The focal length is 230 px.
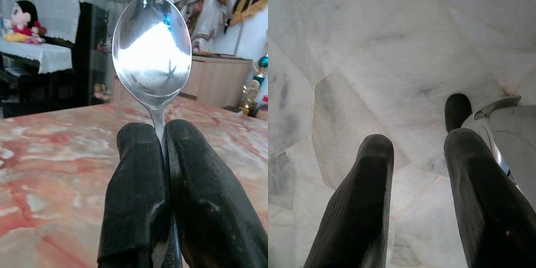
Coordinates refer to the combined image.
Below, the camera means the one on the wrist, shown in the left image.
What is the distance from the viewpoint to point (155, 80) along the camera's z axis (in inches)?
4.39

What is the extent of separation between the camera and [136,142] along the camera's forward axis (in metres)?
0.076

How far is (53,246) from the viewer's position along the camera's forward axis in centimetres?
22.4

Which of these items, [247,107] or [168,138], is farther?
[247,107]

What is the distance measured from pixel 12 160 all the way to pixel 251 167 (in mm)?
432

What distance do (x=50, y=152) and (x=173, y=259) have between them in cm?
35.9

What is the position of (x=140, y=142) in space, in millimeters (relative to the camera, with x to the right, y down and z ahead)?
(2, 3, 76)

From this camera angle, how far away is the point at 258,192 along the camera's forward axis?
0.366m

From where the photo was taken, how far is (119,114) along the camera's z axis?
25.20 inches

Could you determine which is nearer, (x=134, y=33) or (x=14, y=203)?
(x=134, y=33)

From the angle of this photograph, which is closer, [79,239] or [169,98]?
[169,98]

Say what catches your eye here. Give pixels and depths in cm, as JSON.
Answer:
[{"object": "spoon", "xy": [152, 50], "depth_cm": 11.3}]

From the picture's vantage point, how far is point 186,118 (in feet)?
2.273

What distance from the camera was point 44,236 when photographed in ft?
0.766

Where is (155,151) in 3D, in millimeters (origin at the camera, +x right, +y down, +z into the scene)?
(7, 6, 72)

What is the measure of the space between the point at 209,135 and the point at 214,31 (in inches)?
39.93

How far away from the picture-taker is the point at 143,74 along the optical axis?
0.366 feet

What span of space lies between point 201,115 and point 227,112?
5.76 inches
